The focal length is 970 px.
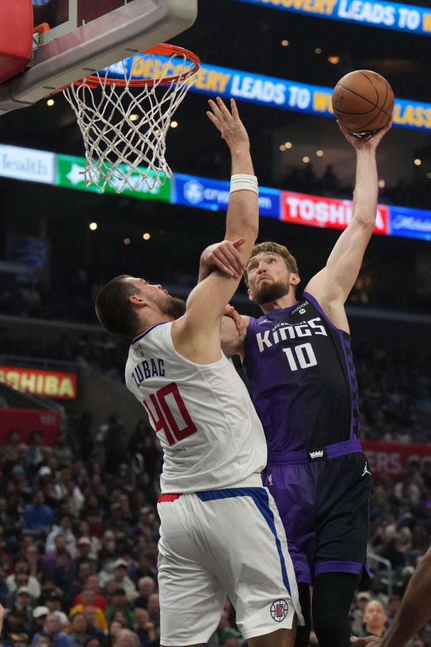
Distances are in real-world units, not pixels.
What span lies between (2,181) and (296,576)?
78.9 feet

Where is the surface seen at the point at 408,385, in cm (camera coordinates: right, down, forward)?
(554, 178, 2777)

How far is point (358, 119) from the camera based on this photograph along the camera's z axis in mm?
5000

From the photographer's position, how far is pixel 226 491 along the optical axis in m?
4.00

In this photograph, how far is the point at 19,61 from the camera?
501cm

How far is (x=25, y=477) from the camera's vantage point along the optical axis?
14.3 metres

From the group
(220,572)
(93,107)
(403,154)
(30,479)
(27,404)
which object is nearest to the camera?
(220,572)

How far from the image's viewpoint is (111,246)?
1191 inches

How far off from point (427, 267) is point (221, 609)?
30096mm

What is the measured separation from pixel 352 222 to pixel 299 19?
2363cm

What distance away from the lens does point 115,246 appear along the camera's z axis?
30.3 meters

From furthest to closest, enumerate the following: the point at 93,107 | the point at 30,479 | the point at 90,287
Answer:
the point at 90,287, the point at 30,479, the point at 93,107

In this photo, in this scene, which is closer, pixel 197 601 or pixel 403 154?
pixel 197 601

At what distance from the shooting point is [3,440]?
18094 millimetres

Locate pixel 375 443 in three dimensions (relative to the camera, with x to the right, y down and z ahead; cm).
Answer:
(344, 258, 2079)

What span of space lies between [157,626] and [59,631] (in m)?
1.29

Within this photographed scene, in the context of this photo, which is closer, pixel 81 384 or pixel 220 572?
pixel 220 572

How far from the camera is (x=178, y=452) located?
4166 mm

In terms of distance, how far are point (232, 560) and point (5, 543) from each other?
9020 mm

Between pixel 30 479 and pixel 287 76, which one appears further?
pixel 287 76

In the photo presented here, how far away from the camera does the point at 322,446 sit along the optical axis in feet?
14.7

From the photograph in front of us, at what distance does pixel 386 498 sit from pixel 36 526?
776 centimetres

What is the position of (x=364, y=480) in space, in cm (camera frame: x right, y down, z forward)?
(70, 73, 451)
